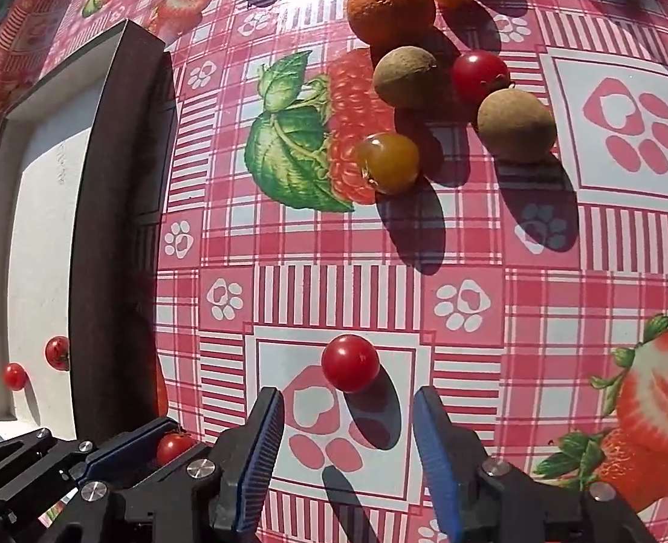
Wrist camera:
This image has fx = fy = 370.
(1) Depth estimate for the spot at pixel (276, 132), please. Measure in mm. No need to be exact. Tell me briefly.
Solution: Somewhere near 155 mm.
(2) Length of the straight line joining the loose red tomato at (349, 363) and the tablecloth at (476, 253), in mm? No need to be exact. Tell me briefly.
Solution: Best guess: 59 mm.
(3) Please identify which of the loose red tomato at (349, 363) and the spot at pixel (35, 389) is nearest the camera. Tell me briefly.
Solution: The loose red tomato at (349, 363), it seems.
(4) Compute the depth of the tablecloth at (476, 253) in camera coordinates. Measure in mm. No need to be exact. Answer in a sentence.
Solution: Its depth is about 124 mm.
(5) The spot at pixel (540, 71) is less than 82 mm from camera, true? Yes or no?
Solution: No
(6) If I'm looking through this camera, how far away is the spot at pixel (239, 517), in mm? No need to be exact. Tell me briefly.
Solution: Around 63 mm.
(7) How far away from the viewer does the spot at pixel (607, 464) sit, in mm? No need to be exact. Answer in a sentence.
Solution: That's 99 mm.
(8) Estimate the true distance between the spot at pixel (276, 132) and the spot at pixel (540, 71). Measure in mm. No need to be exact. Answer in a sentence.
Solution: The distance is about 117 mm.
